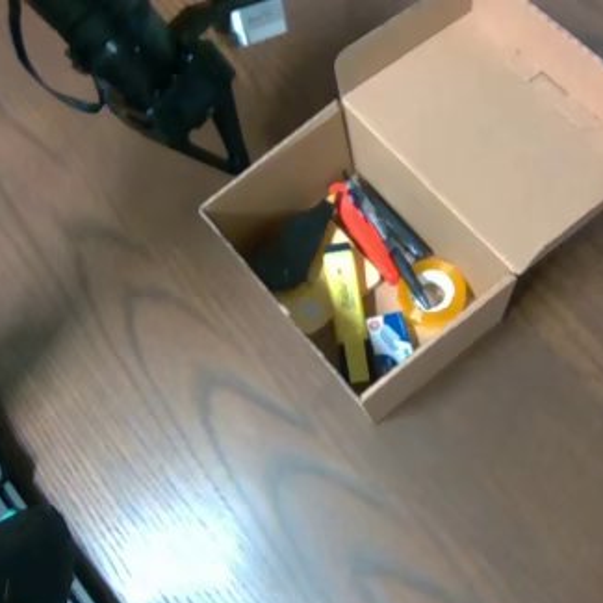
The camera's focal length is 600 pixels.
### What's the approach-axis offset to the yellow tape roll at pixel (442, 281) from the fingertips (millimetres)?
390

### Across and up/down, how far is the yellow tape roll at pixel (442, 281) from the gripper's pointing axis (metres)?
right: 0.073 and down: 0.095

